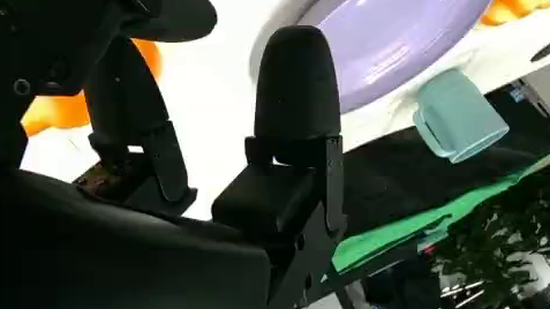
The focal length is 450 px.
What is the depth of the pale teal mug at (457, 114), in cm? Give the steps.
Real span: about 8.8 cm
Edge pixels: (425, 141), (483, 94)
Apparent span = sqrt((483 - 425)^2 + (141 - 94)^2) = 75 px
Depth = focal length * real span / apparent span = 450 * 8.8 / 75 = 52.8 cm
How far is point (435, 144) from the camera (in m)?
0.546
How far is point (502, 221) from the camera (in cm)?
417.3
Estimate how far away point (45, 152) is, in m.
0.295
